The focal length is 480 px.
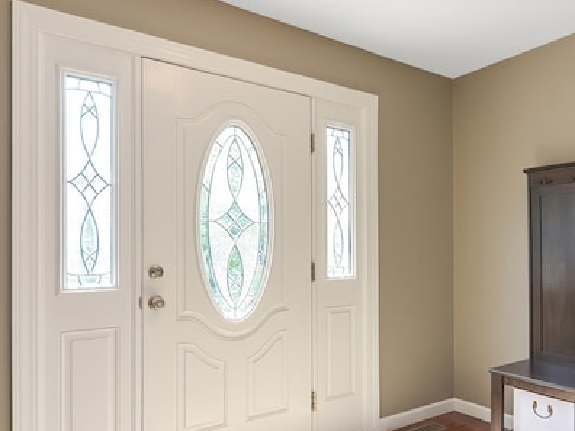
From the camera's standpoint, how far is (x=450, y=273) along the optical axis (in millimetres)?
3467

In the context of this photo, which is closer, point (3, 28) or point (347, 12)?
point (3, 28)

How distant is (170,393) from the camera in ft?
7.77

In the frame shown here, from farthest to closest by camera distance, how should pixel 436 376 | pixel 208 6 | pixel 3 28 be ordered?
pixel 436 376 > pixel 208 6 > pixel 3 28

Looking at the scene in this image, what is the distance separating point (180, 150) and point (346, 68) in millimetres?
1230

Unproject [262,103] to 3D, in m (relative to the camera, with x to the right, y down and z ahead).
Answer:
(-0.13, -0.61, 2.70)

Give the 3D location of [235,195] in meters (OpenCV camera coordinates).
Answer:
(-0.26, -0.10, 2.62)

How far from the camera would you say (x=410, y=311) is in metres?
3.22

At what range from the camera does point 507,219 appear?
122 inches

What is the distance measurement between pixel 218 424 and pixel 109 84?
1.74 metres

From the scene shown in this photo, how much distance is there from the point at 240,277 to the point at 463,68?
2200 mm

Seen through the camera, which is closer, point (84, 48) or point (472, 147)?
point (84, 48)

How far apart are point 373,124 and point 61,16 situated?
5.84ft

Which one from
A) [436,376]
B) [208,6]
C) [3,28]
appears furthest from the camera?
[436,376]

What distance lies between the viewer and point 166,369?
237 cm

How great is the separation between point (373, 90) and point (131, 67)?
1520 mm

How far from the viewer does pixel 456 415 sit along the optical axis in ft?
10.8

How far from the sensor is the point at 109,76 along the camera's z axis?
7.60 ft

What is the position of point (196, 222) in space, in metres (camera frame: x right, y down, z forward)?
(-0.44, 0.04, 2.48)

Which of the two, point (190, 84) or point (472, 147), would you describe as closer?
point (190, 84)

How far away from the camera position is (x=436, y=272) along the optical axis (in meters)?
3.38

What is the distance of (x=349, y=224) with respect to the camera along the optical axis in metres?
3.02

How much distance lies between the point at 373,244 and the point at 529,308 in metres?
1.05
